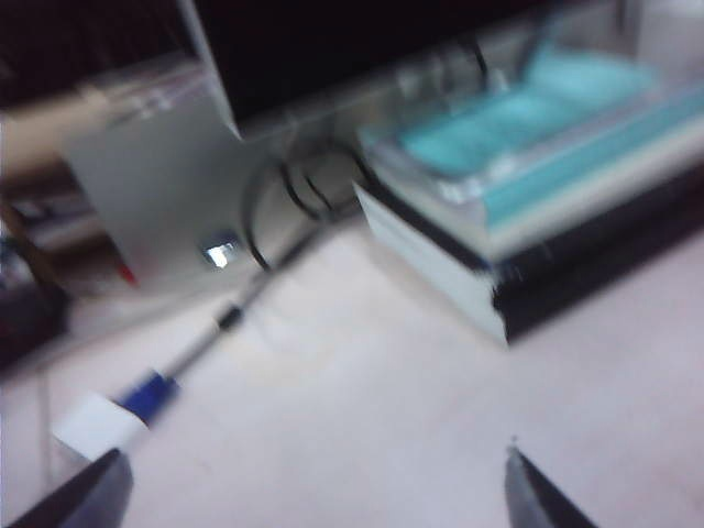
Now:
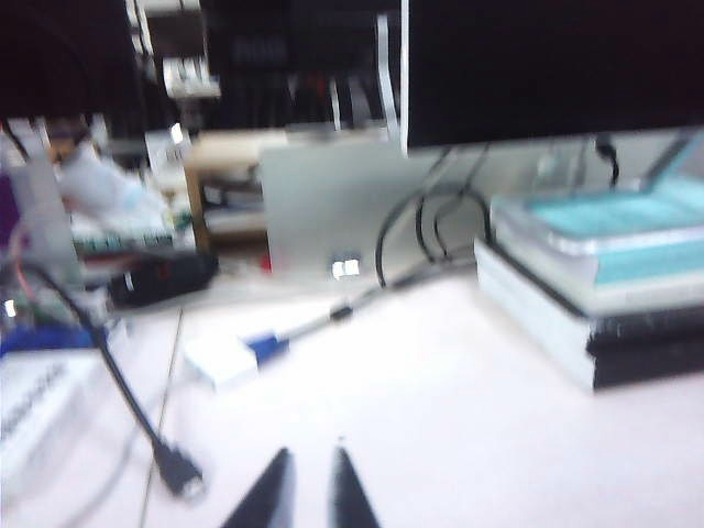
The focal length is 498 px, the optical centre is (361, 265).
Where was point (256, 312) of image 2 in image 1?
[132, 343]
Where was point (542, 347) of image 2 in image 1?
[449, 300]
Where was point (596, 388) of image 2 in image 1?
[509, 341]
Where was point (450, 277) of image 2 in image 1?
[340, 231]
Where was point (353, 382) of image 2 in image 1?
[262, 409]
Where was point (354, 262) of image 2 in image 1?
[229, 246]
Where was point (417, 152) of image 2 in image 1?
[252, 130]
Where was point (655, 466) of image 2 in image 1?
[585, 426]
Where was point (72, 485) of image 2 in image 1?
out of view
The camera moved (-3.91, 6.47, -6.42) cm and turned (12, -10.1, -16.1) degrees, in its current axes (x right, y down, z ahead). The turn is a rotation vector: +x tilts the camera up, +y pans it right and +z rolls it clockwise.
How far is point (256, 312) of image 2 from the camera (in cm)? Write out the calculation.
Match in image 1: (132, 343)
Lens distortion: small
Corrected for the turn = (132, 343) rotated by (-12, 10.1, 16.1) degrees = (197, 390)
Disparity in y = 390 − 312 = 78 px
Pixels from centre = 390 − 265 = 125 px
Depth = (focal length × move down − pixels from centre × move ahead) ÷ disparity = (498 × 6.47 − 125 × (-6.42)) ÷ 78 = (3222.06 − (-802.5)) ÷ 78 = 4024.56 ÷ 78 = 51.6 cm
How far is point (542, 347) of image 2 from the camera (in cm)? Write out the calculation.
Match in image 1: (449, 300)
Lens distortion: small
Corrected for the turn = (449, 300) rotated by (-12, 10.1, 16.1) degrees = (518, 450)
Disparity in y = 450 − 347 = 103 px
Pixels from centre = 450 − 265 = 185 px
Depth = (focal length × move down − pixels from centre × move ahead) ÷ disparity = (498 × 6.47 − 185 × (-6.42)) ÷ 103 = (3222.06 − (-1187.7)) ÷ 103 = 4409.76 ÷ 103 = 42.8 cm
